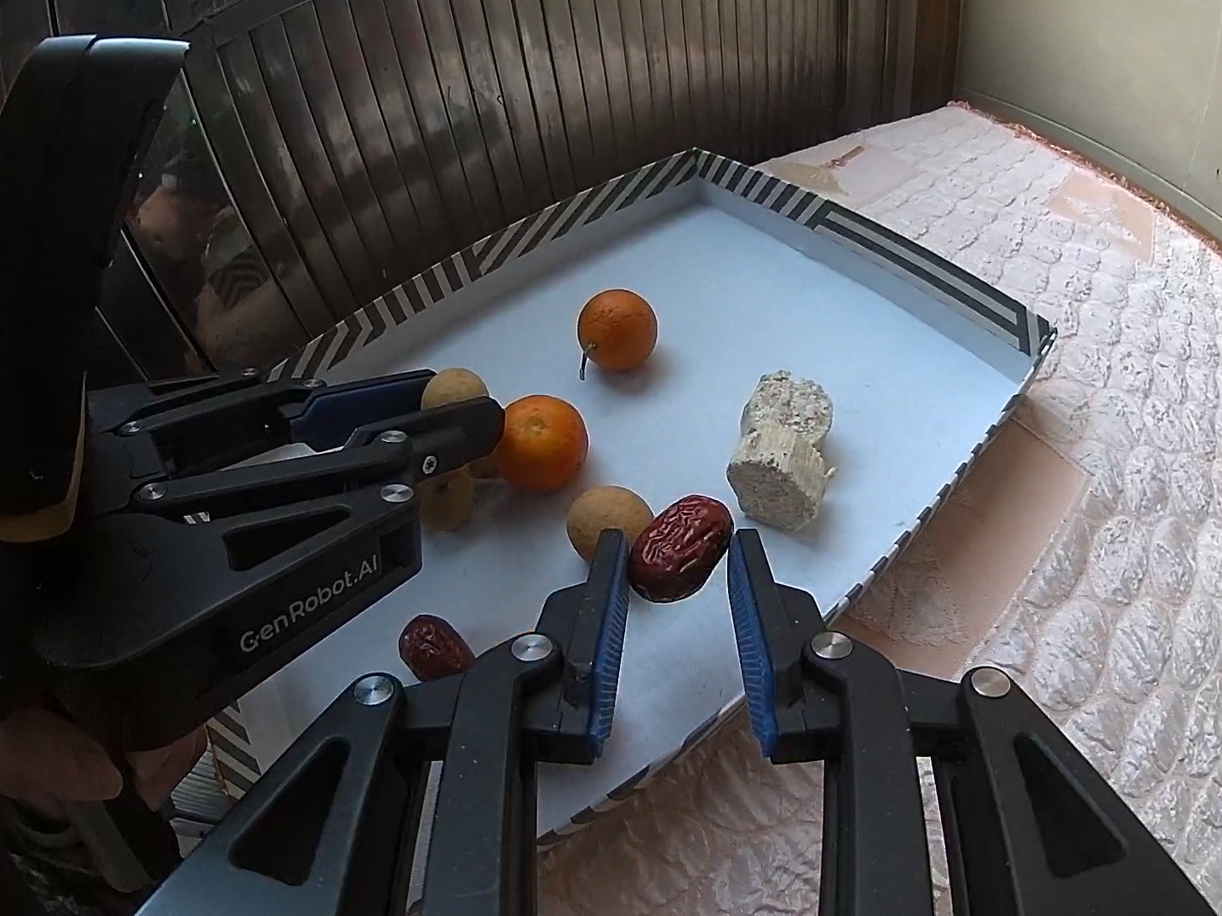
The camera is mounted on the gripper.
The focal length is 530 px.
Is the wrinkled dark red date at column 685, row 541 too wide for the jaws at an opening of 0.8 centimeters? Reply YES or NO.
YES
Relative to the wrinkled dark red date at column 685, row 541, where is the small tan round fruit at column 605, row 506 along the camera's left/right, up/down and forward/back axes? Measure in centimeters. Positive means left and up and forward.
[2.2, 0.1, 3.6]
